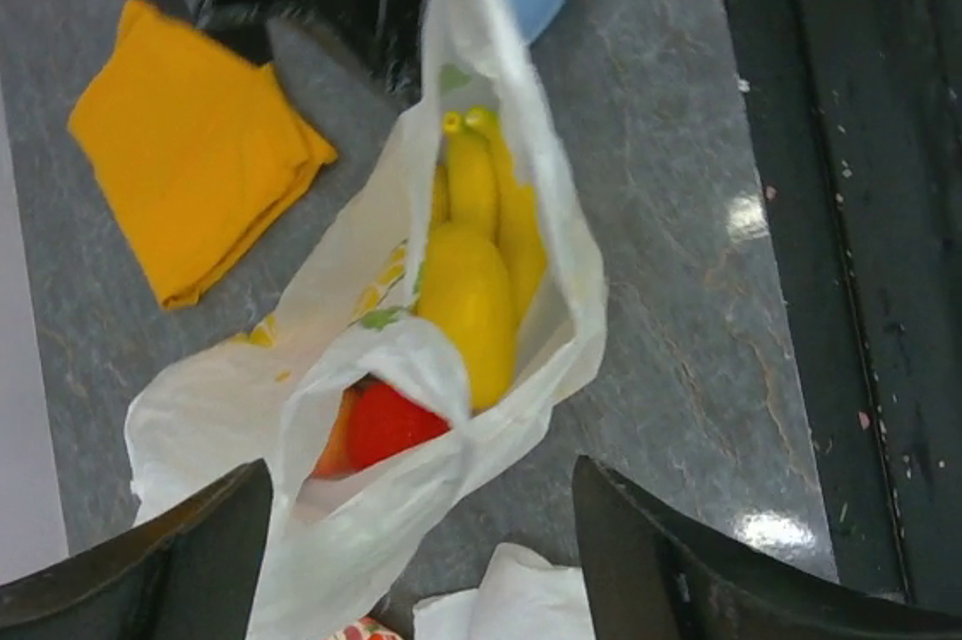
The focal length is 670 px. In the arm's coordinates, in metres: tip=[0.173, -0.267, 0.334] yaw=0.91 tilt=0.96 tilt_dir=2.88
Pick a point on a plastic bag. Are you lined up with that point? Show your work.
Plastic bag: at (259, 394)
Spot straight below the gripper: (668, 403)
Error right in the image ~ -0.211 m
Error up in the image ~ 0.009 m
Image right, in the arm's axes = (cos(yaw), sin(yaw)) = (cos(0.91), sin(0.91)) = (0.614, 0.790)
Image up, in the arm's axes = (-sin(yaw), cos(yaw)) = (-0.790, 0.614)
Move = error right * image right + error up * image up = -0.211 * (0.614, 0.790) + 0.009 * (-0.790, 0.614) = (-0.137, -0.161) m
New position = tip + move = (0.173, -0.267) + (-0.137, -0.161) = (0.036, -0.428) m
Distance to move = sqrt((-0.137)**2 + (-0.161)**2) = 0.211 m
Lined up (within 0.02 m)? 0.211 >= 0.02, so no
